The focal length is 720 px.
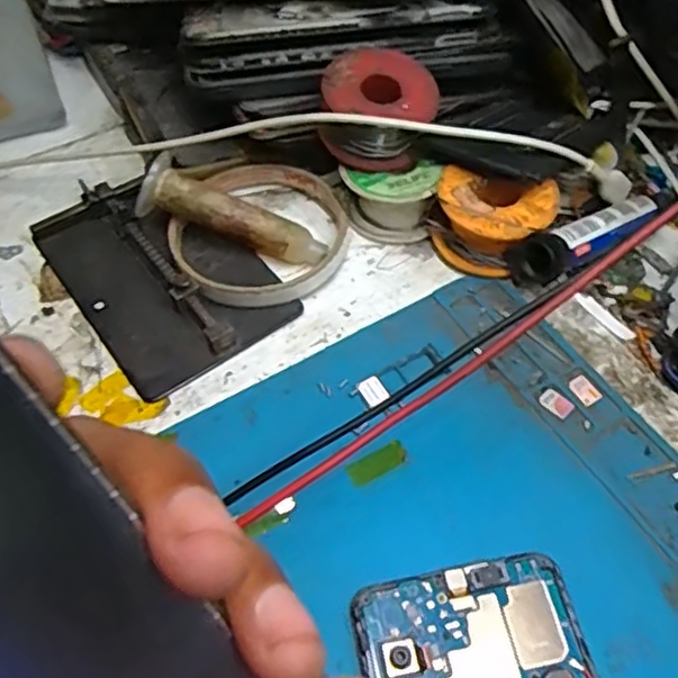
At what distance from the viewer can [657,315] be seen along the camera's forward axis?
12.36 inches

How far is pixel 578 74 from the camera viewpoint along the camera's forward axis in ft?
1.11

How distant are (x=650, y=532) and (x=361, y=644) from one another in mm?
112

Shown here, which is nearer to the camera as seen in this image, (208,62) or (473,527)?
(473,527)

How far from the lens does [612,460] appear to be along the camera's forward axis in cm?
27.4

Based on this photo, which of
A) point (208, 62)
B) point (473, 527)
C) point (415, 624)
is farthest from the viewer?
point (208, 62)

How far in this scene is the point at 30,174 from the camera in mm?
380

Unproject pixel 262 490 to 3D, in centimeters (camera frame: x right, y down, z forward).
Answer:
(-2.6, 5.2, 24.6)

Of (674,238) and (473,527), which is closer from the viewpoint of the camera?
(473,527)

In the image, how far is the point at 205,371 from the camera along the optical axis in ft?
1.00

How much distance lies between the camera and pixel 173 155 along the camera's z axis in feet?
1.13

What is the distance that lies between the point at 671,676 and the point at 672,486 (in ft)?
0.22

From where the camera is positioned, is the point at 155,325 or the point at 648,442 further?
the point at 155,325

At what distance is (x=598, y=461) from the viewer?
27.4 centimetres

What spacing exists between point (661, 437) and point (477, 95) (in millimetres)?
192

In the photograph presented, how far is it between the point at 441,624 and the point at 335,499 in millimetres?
59

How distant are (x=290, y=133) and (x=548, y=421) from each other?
176 mm

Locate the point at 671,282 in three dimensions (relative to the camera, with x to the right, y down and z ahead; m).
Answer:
(0.154, -0.026, 0.326)

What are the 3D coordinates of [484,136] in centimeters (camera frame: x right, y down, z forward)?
(6.4, -8.9, 31.1)

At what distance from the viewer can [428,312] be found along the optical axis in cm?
32.0

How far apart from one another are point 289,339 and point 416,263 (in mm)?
72

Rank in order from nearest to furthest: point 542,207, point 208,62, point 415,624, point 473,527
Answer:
point 415,624 < point 473,527 < point 542,207 < point 208,62

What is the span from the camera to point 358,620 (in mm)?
239
